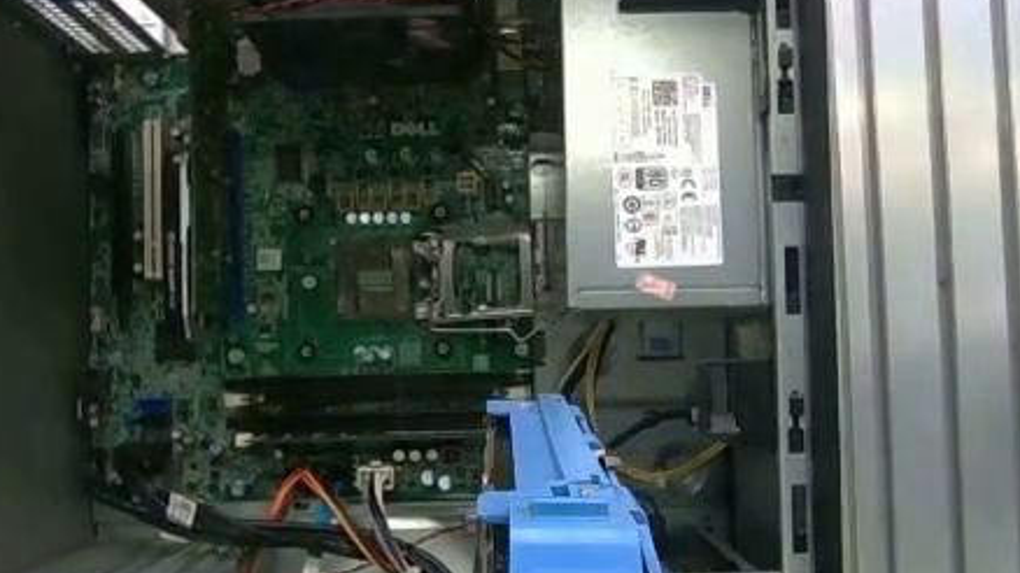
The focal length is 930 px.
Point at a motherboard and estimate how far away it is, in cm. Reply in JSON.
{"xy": [315, 278], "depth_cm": 50.4}
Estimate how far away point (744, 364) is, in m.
0.367
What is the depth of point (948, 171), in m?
0.529
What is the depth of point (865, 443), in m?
0.526
